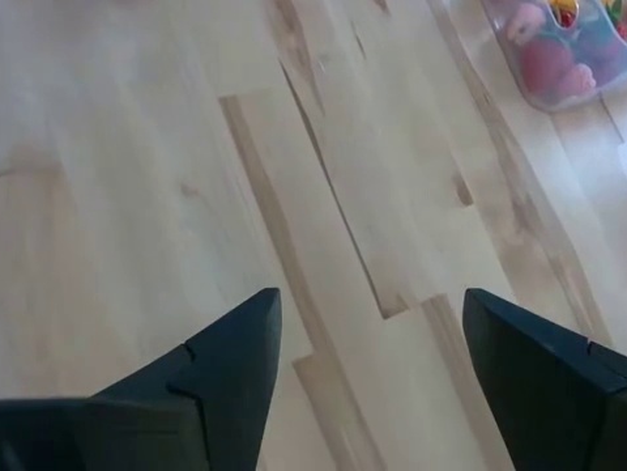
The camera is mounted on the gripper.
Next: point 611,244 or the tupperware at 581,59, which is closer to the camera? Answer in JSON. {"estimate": "tupperware at 581,59"}
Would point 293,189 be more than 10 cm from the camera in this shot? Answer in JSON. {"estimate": true}
